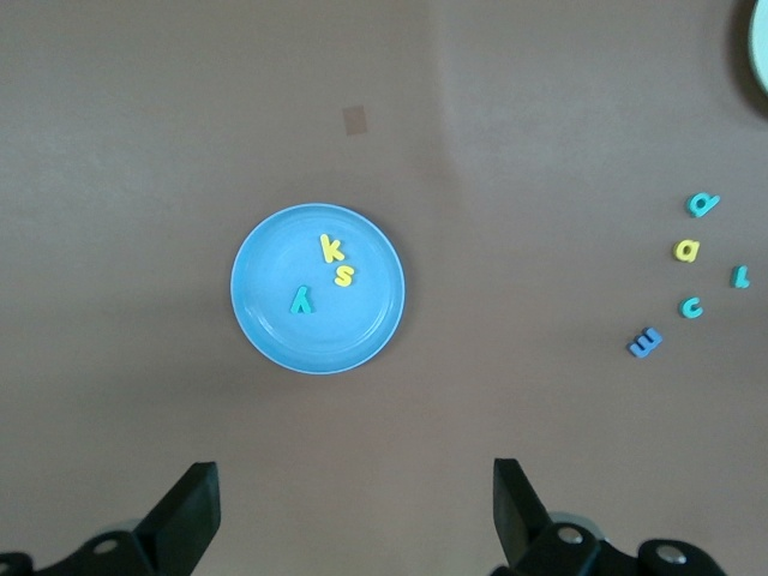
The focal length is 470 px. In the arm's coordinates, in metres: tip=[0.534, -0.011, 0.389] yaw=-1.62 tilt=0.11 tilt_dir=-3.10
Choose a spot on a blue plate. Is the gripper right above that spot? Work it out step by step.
Blue plate: pixel (316, 324)
Going straight down, the gripper lands at: (375, 280)
Error right in the picture ≈ -0.073 m
Error up in the picture ≈ -0.051 m
Picture right, in the arm's axes = (cos(yaw), sin(yaw)) = (cos(-1.62), sin(-1.62)) = (-0.049, -0.999)
Picture up, in the arm's axes = (-sin(yaw), cos(yaw)) = (0.999, -0.049)
Move = error right × picture right + error up × picture up = -0.073 × (-0.049, -0.999) + (-0.051) × (0.999, -0.049) = (-0.047, 0.075) m
New position = tip + move = (0.534, -0.011) + (-0.047, 0.075) = (0.487, 0.064) m
Length of the move = √((-0.047)² + 0.075²) = 0.089 m
Lined up (within 0.02 m)? 0.089 ≥ 0.02, so no
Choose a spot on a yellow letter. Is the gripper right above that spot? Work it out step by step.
Yellow letter: pixel (345, 273)
Going straight down, the gripper lands at: (375, 280)
Error right in the picture ≈ -0.036 m
Error up in the picture ≈ 0.010 m
Picture right, in the arm's axes = (cos(yaw), sin(yaw)) = (cos(-1.62), sin(-1.62)) = (-0.049, -0.999)
Picture up, in the arm's axes = (-sin(yaw), cos(yaw)) = (0.999, -0.049)
Move = error right × picture right + error up × picture up = -0.036 × (-0.049, -0.999) + 0.010 × (0.999, -0.049) = (0.012, 0.035) m
New position = tip + move = (0.534, -0.011) + (0.012, 0.035) = (0.546, 0.024) m
Length of the move = √(0.012² + 0.035²) = 0.037 m
Lined up (within 0.02 m)? 0.037 ≥ 0.02, so no
